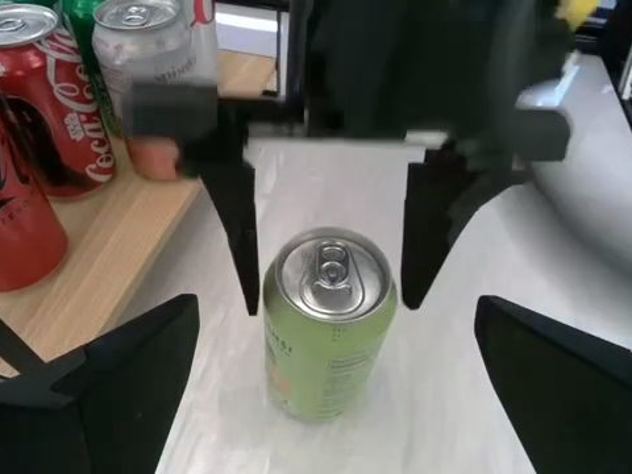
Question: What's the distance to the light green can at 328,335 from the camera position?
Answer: 181 mm

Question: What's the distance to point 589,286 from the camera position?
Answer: 362 mm

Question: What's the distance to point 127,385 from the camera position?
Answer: 69 mm

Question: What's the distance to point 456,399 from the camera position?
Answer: 286 mm

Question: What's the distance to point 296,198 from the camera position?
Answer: 401 mm

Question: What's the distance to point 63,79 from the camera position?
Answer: 263 mm

